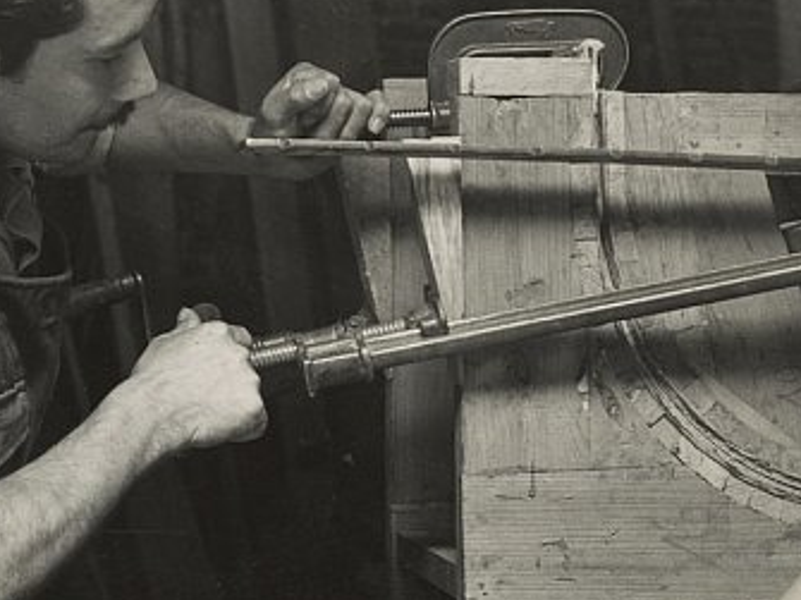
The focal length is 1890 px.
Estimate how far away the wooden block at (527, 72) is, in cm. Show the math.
Edge pixels: (457, 77), (598, 75)
Actual span ≈ 14.1 cm
Span in the image = √((598 - 457)² + (77 - 75)²) = 141 px
Depth = focal length × actual span / span in the image = 1890 × 14.1 / 141 = 189.0 cm
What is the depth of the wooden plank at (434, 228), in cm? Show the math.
Edge pixels: (439, 157), (442, 316)
Actual span ≈ 15.9 cm
Span in the image = √((442 - 439)² + (316 - 157)²) = 159 px
Depth = focal length × actual span / span in the image = 1890 × 15.9 / 159 = 189.0 cm
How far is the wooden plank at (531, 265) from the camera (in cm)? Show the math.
Edge pixels: (533, 97), (533, 472)
Actual span ≈ 37.1 cm
Span in the image = 472 - 97 = 375 px
Depth = focal length × actual span / span in the image = 1890 × 37.1 / 375 = 187.0 cm
